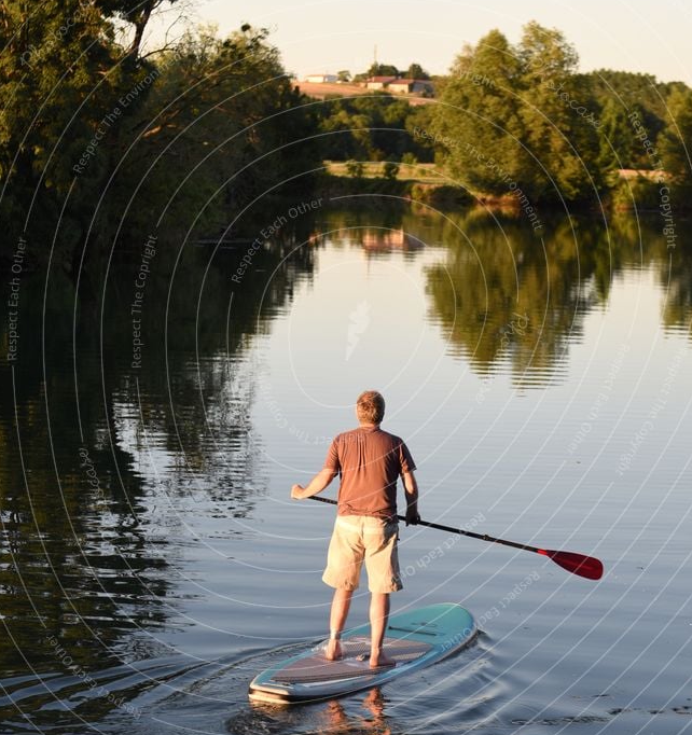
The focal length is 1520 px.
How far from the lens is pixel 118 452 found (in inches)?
955

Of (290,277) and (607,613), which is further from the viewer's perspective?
(290,277)

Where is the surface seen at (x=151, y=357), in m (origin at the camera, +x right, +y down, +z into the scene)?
(-4.67, -0.25, 36.44)

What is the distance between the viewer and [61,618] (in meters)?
14.6

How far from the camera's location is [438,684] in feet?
42.5

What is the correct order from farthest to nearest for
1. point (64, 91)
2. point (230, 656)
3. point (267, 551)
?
point (64, 91) > point (267, 551) > point (230, 656)

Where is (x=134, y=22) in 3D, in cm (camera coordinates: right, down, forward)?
(-779, -1271, 5580)

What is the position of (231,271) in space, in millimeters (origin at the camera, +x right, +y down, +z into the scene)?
(-4915, -4130, 64953)

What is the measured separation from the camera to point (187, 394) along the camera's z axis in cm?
3059

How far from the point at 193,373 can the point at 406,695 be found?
71.2 ft

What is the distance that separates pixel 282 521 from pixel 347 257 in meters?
58.7

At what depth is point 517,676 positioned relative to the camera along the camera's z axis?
43.6 feet

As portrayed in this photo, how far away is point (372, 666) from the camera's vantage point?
13.1 m

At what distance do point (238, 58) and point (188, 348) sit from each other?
92.8ft

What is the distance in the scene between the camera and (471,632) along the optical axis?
1439 cm

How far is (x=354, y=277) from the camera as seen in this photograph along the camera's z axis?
212 feet

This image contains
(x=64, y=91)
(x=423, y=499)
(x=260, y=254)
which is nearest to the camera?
(x=423, y=499)

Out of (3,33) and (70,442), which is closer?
(70,442)

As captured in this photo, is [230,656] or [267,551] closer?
[230,656]

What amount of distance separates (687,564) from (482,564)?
2492 mm

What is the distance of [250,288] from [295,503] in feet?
122

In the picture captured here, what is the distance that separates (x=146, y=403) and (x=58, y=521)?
10338 millimetres

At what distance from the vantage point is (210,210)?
64008 mm
